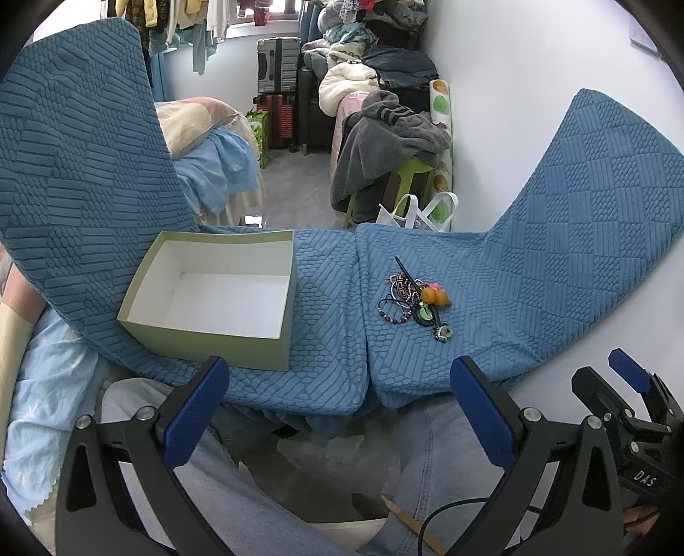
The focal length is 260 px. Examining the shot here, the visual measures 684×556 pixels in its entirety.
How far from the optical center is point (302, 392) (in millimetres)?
339

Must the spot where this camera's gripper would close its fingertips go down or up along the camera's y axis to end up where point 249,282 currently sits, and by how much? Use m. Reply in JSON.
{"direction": "up", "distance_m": 0.034}

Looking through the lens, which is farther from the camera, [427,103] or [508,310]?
[427,103]

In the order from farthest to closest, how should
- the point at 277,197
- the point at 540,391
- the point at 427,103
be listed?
the point at 277,197 → the point at 427,103 → the point at 540,391

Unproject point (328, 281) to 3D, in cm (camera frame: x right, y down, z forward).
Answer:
(-1.9, -0.2, 46.6)

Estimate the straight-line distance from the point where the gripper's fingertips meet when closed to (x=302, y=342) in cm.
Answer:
27.1

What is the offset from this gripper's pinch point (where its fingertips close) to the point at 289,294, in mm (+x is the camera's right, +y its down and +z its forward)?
(-63, -19, 202)

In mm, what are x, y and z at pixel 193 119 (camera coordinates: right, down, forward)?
(-348, -390, 469)

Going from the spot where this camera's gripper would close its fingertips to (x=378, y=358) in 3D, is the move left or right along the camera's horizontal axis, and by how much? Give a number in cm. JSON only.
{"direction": "right", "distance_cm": 6.0}

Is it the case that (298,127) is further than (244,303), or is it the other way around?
(298,127)

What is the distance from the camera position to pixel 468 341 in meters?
0.419

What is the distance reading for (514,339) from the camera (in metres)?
0.426

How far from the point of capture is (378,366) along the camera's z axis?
372 mm

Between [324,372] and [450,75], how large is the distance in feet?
4.211

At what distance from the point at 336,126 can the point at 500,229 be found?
1.012 meters

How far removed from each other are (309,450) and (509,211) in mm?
816

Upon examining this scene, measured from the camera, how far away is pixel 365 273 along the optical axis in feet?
1.527

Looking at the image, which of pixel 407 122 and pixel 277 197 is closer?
pixel 407 122

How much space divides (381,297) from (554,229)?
1.288 ft

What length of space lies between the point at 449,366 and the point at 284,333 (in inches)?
10.49

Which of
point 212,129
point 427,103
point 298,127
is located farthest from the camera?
point 298,127

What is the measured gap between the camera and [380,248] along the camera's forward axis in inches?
20.65

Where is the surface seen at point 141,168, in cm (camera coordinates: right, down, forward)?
(-32.1, -18.5, 30.8)

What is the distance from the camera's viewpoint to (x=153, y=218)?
36.0 centimetres

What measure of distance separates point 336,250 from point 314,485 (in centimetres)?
62.3

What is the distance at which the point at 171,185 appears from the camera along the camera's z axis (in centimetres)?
39.7

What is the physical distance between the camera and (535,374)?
437 millimetres
